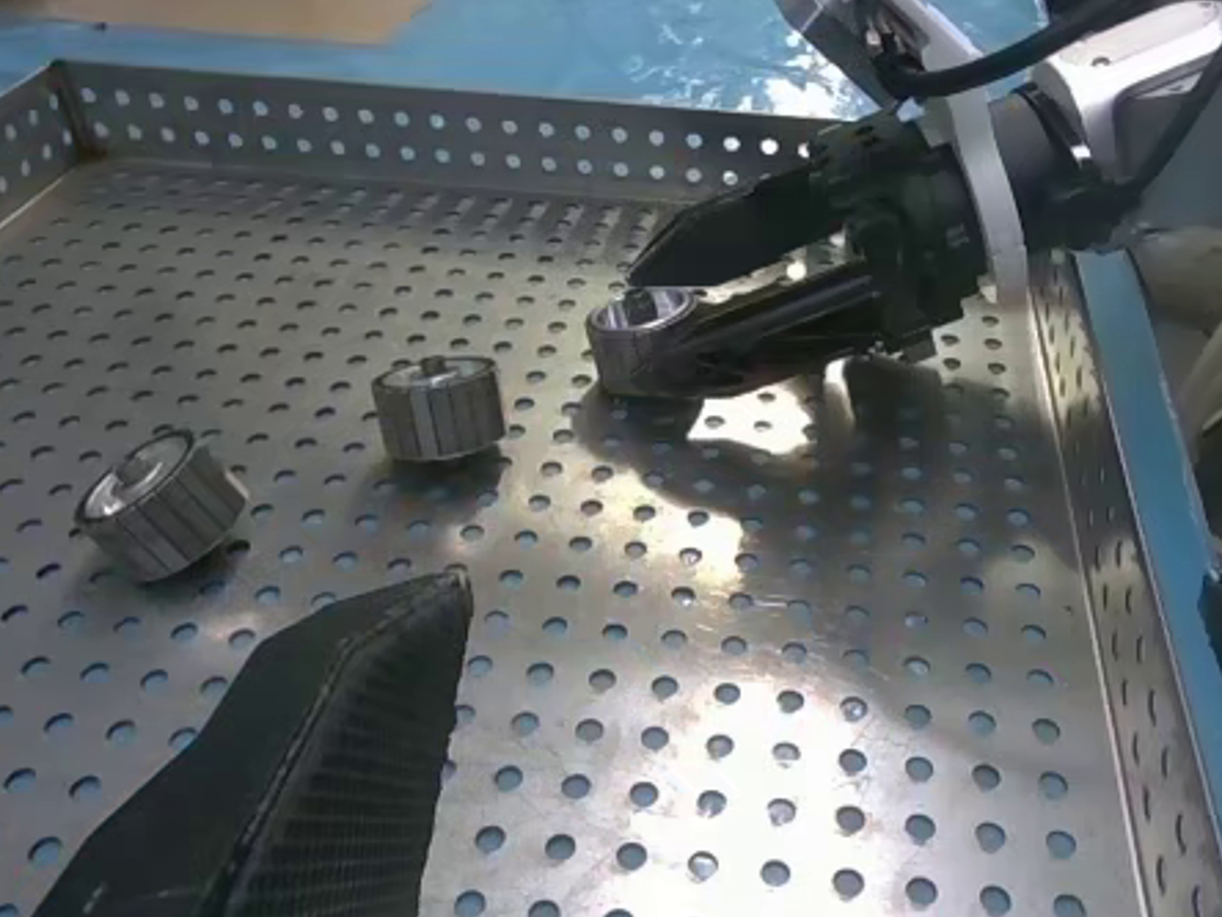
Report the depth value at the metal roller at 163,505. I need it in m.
0.27 m

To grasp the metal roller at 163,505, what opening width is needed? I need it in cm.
4 cm

